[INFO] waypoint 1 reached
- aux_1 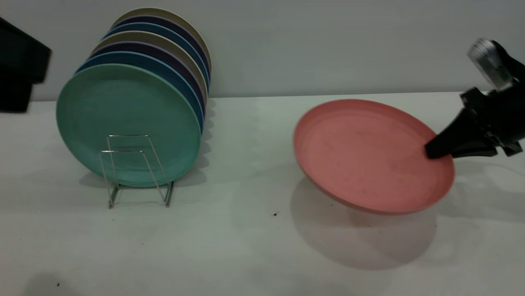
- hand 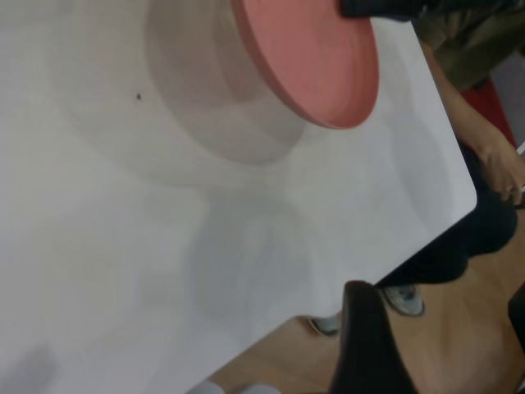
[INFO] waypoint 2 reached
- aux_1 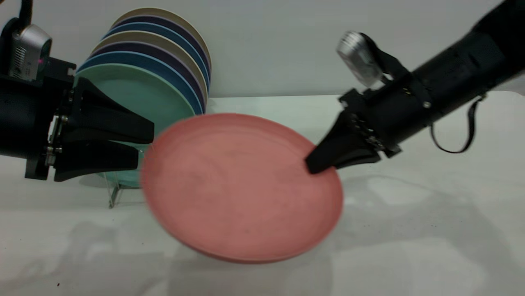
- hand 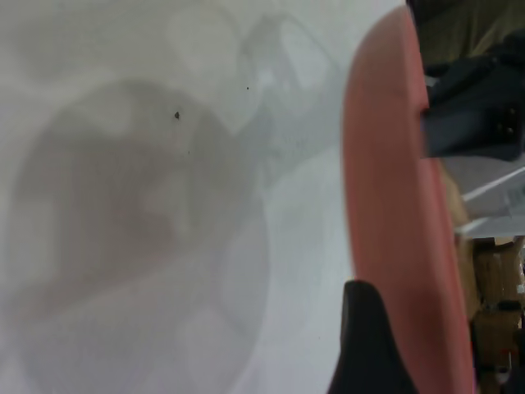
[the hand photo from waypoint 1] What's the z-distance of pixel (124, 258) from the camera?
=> 15 inches
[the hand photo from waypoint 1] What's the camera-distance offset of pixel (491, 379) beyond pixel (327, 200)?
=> 62 inches
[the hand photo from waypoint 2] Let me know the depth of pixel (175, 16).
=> 13 inches
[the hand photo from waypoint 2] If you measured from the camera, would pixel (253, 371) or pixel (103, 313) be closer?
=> pixel (103, 313)
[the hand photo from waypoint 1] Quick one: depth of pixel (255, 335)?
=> 17 inches
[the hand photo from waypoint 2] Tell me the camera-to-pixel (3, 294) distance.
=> 9 inches
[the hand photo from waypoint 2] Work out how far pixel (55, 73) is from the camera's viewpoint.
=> 10 inches
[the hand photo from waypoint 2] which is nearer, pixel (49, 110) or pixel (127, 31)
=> pixel (49, 110)
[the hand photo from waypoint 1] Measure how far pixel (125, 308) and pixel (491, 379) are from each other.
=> 85 inches
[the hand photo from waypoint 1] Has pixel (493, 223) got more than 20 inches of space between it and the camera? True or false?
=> true
